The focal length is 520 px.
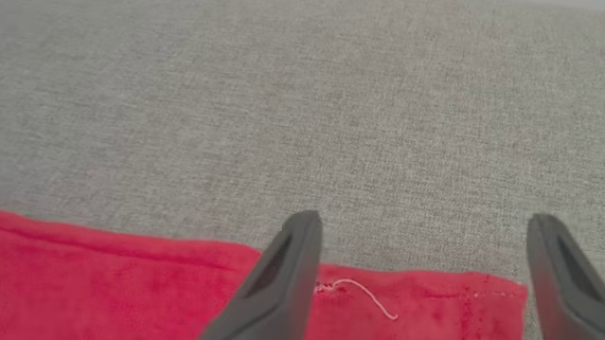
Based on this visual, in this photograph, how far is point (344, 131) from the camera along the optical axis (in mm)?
215

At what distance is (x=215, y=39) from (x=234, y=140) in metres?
0.073

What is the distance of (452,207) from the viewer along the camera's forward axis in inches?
7.28

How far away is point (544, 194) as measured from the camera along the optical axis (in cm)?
18.4

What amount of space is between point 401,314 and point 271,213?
60mm

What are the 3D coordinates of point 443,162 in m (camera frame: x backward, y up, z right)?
(-0.199, 0.003, 0.055)

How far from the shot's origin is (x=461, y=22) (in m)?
0.266

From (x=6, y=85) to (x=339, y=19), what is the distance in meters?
0.153

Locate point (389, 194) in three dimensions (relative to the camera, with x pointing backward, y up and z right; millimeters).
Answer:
(-192, -9, 32)

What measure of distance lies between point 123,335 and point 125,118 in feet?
0.316

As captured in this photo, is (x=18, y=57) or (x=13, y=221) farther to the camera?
(x=18, y=57)

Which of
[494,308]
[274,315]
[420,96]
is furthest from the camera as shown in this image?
[420,96]

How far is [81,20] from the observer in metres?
0.291

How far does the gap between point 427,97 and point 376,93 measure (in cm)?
2.3

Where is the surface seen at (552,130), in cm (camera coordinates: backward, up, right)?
(-20.4, 1.6, 10.5)

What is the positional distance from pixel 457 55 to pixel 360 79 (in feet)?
0.170

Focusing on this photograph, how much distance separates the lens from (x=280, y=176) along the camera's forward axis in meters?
0.203

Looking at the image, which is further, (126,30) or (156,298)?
(126,30)

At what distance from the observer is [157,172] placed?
0.212 meters

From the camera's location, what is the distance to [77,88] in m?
0.250

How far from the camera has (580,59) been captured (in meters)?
0.237

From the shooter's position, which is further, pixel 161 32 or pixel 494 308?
pixel 161 32

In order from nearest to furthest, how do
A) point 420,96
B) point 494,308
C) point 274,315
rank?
point 274,315
point 494,308
point 420,96
